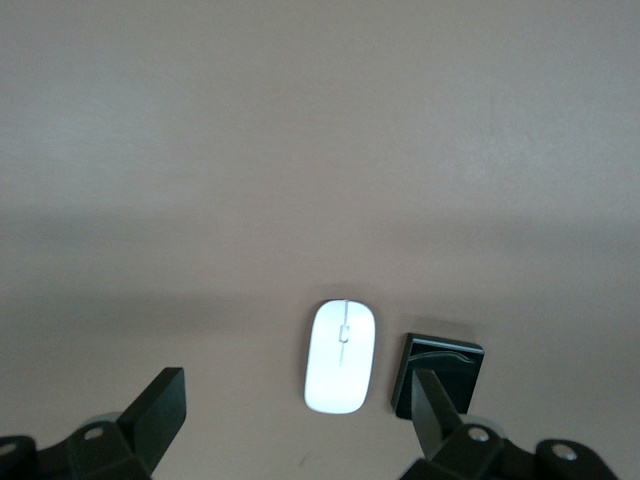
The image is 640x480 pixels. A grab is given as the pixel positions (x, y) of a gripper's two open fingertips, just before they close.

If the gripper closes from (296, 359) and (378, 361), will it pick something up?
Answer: Yes

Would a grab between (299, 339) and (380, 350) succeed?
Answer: Yes

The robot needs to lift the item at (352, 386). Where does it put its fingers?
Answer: [[296, 351], [379, 358]]

